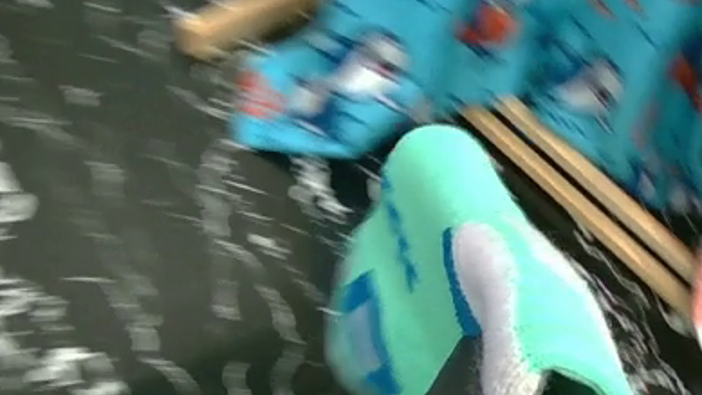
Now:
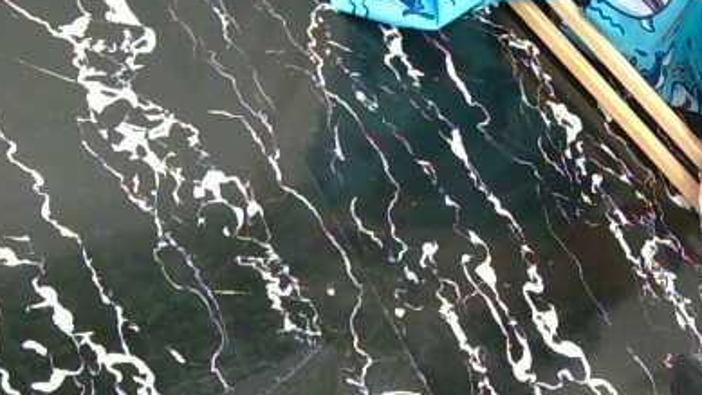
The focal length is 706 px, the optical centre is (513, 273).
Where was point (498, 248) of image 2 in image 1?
out of view
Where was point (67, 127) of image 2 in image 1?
out of view
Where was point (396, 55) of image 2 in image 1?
[312, 188]
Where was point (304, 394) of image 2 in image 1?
on the gripper
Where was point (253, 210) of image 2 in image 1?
[113, 389]
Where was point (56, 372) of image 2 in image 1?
out of view
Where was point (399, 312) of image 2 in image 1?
out of view
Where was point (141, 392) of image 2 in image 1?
out of view
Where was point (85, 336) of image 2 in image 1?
out of view
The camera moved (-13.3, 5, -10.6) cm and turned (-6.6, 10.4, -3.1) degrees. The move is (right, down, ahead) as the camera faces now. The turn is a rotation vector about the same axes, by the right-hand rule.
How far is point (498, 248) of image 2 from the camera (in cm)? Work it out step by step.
Same point in image 1: out of view, so can't triangulate
Depth: about 55.0 cm
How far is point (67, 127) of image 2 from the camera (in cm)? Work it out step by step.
Same point in image 1: out of view, so can't triangulate
Depth: about 41.8 cm
